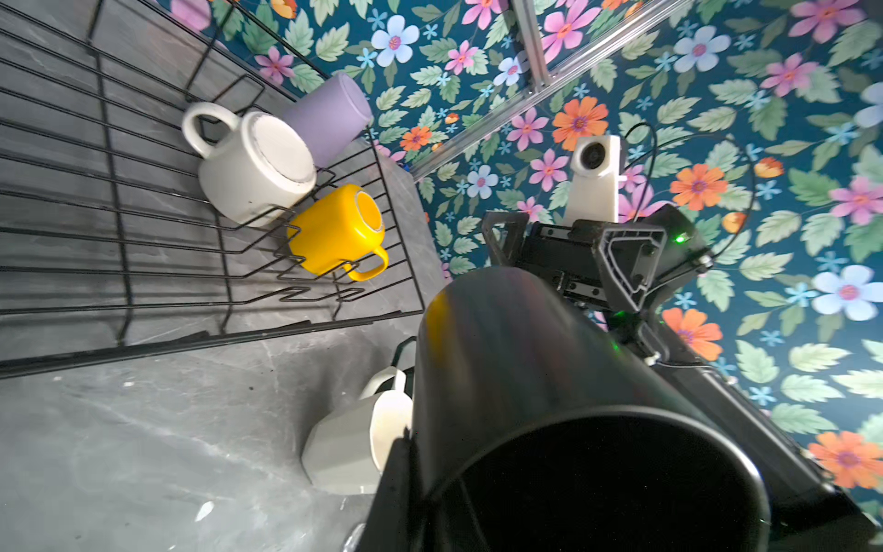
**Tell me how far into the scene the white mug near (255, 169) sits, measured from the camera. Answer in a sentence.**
The white mug near (255, 169) appears at a camera distance of 0.281 m.

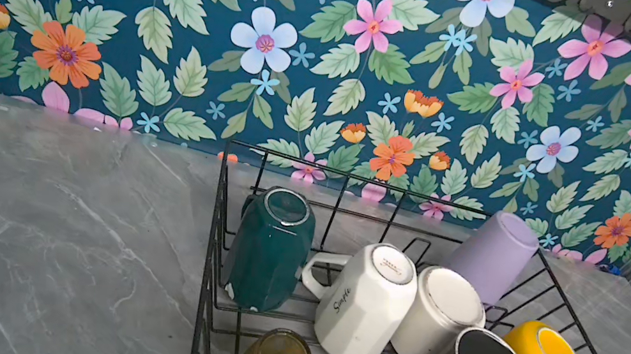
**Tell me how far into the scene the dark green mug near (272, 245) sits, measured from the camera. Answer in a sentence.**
The dark green mug near (272, 245) appears at a camera distance of 0.413 m.

